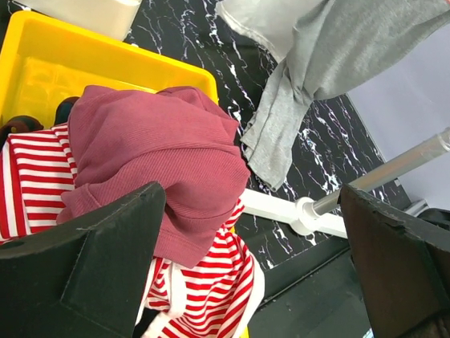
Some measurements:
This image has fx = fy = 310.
Question: If this image were split down the middle into two tiles, which tile would lack the part of the yellow bin near (52, 57), left or right?
a) left
b) right
Answer: b

Question: If you swept your gaze across the photo from one side edge to the other, which edge, left or right, should you start from to reach the grey garment near (382, 8) as early as possible?
a) left
b) right
Answer: b

Question: Which side edge of the image is the grey garment near (382, 8) not close to, right or left?
a) right
b) left
Answer: b

